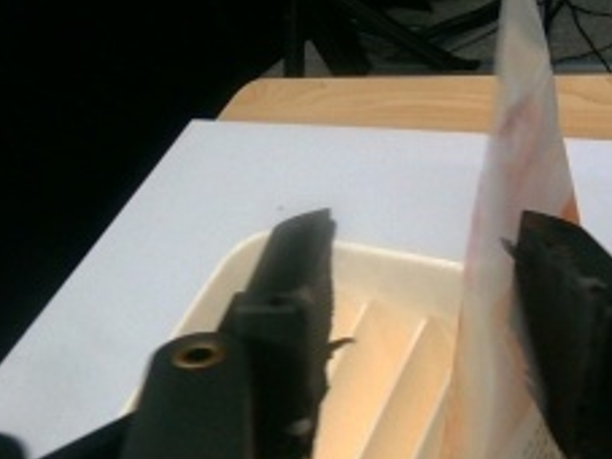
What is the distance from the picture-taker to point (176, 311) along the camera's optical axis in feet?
1.391

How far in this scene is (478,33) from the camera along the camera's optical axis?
4.837 ft

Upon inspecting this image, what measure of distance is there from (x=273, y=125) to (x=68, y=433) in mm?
280

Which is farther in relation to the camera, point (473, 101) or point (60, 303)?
point (60, 303)

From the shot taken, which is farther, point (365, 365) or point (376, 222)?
point (376, 222)

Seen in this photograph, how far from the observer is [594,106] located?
368mm

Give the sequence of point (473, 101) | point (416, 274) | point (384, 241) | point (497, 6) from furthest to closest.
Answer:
point (497, 6)
point (473, 101)
point (384, 241)
point (416, 274)

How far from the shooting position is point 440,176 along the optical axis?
1.219ft

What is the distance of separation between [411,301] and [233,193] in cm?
26.4

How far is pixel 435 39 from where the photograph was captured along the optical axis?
1482mm

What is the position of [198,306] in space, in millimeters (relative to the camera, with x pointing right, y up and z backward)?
(-47, -34, -268)

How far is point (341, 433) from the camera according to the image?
0.772 feet

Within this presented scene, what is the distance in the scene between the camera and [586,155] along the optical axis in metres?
0.323

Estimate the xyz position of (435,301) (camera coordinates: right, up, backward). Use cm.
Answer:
(5.2, -2.9, -23.2)

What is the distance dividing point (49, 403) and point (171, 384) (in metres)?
0.414

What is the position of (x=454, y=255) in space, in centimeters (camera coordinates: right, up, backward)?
(8.5, -1.5, -32.7)

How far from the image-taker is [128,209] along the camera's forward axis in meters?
0.543

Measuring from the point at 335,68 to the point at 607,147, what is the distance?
1351 millimetres

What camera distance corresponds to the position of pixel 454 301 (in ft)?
0.733

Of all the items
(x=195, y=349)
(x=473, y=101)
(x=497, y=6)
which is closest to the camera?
(x=195, y=349)

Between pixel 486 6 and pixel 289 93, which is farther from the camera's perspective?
pixel 486 6

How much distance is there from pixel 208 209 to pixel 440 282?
11.52 inches

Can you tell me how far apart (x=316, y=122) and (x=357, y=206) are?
138mm
